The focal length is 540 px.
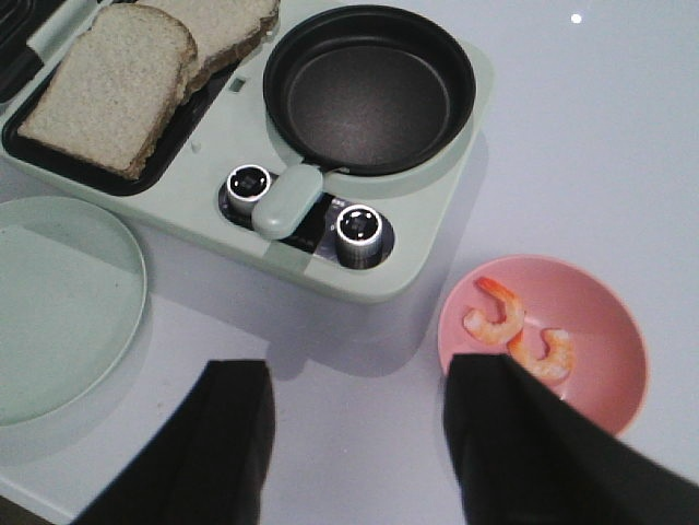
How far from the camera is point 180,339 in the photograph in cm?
40.7

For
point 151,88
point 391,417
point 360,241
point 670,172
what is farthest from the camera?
point 670,172

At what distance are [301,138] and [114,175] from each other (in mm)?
142

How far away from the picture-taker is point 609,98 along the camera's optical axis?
20.26 inches

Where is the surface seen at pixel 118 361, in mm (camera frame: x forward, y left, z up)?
(381, 161, -79)

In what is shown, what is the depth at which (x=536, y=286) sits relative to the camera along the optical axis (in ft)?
1.25

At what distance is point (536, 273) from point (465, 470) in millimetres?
306

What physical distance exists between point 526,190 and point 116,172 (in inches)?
13.06

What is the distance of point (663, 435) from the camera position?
377 millimetres

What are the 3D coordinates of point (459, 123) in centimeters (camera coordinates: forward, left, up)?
(40.1, -8.4, 9.4)

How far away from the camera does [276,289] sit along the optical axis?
1.395 ft

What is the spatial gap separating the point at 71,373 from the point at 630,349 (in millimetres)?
385

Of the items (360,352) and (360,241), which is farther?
(360,352)

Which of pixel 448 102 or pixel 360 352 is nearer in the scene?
pixel 360 352

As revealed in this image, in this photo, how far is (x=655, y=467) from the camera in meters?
0.07

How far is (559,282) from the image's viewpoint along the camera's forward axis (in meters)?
0.38

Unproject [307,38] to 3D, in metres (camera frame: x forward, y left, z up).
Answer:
(0.445, 0.032, 0.173)

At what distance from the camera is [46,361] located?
1.298ft

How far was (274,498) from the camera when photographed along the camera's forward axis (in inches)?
14.17

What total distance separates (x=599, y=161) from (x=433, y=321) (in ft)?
0.71

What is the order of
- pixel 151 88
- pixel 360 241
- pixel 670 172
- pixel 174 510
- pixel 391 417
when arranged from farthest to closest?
1. pixel 670 172
2. pixel 151 88
3. pixel 391 417
4. pixel 360 241
5. pixel 174 510

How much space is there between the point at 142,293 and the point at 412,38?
0.30 m

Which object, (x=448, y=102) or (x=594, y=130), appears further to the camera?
(x=594, y=130)
